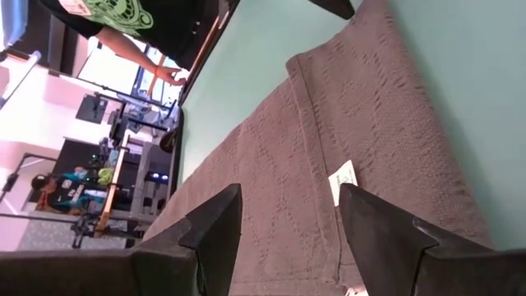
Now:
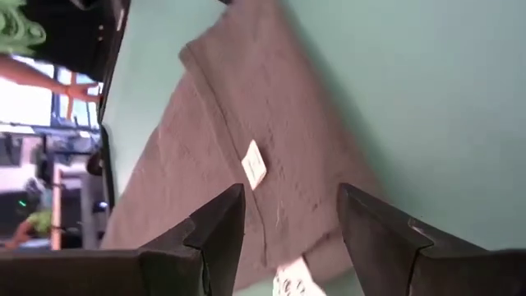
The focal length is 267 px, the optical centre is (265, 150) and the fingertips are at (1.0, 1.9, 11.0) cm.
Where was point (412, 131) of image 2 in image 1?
out of view
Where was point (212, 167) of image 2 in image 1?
[291, 174]
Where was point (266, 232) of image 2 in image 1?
[343, 250]
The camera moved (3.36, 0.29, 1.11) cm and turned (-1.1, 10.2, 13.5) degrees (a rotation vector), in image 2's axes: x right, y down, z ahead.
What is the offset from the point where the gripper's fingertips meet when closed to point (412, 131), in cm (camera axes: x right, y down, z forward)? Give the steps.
Match in image 1: out of view, so can't triangulate
Depth by eye ≈ 13.5 cm
Right of the camera = (x - centre x) · depth / focal length = (412 - 265) · 13.5 / 267 = 7.4 cm
Down from the camera = (y - centre y) · depth / focal length = (131 - 150) · 13.5 / 267 = -1.0 cm
From the fingertips = (right, down, depth) - fingertips = (7.4, -1.0, 13.5) - (1.0, 1.9, 11.0) = (6.4, -2.9, 2.5) cm
Would closing now pinch that exact spot? no
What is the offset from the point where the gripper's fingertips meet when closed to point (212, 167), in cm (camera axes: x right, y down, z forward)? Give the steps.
Match in image 1: (291, 174)
Lens distortion: small
Without the rotation = (291, 174) rotated by (1.1, -10.2, -13.5) degrees = (248, 168)
Shift in x = 248 - 212 = 36 px
Pixels from centre = 248 - 265 = -17 px
Depth = (focal length · move right - pixels from centre · move ahead) / shift = (267 · 3.36 - (-17) · 1.11) / 36 = (897.12 - (-18.87)) / 36 = 915.99 / 36 = 25.4 cm
Right of the camera = (x - centre x) · depth / focal length = (212 - 265) · 25.4 / 267 = -5.0 cm
Down from the camera = (y - centre y) · depth / focal length = (167 - 150) · 25.4 / 267 = 1.6 cm
From the fingertips = (right, down, depth) - fingertips = (-5.0, 1.6, 25.4) - (1.0, 1.9, 11.0) = (-6.0, -0.3, 14.4) cm
Would closing now pinch that exact spot? no
